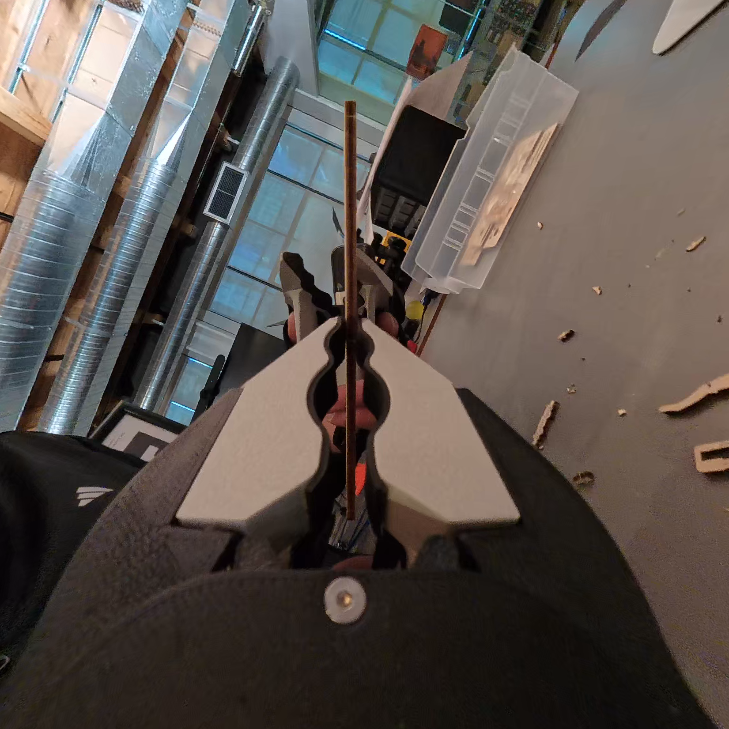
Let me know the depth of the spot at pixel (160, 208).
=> 3.02 m
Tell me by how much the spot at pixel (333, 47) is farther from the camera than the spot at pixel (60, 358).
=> 1.46 m
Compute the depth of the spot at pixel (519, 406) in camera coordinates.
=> 0.29 m
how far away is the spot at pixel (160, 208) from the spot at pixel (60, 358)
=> 1.70 m
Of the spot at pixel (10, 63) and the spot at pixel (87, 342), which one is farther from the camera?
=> The spot at pixel (87, 342)
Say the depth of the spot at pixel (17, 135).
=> 2.35 m
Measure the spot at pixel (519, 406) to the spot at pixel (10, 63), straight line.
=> 3.56 m
